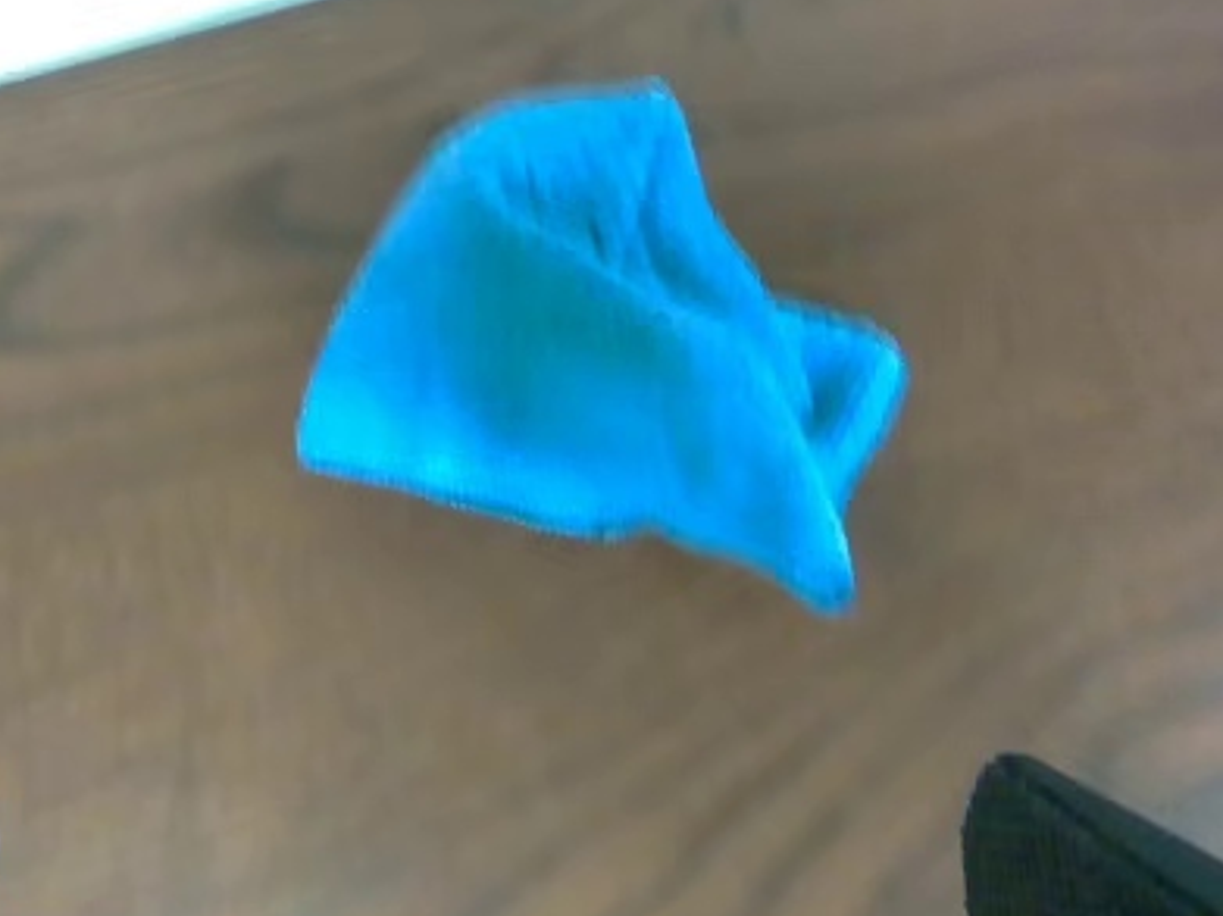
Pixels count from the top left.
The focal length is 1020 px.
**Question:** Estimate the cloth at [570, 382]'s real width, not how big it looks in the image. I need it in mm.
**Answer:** 163 millimeters.

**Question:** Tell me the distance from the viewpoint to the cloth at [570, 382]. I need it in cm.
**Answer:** 27.4 centimeters.

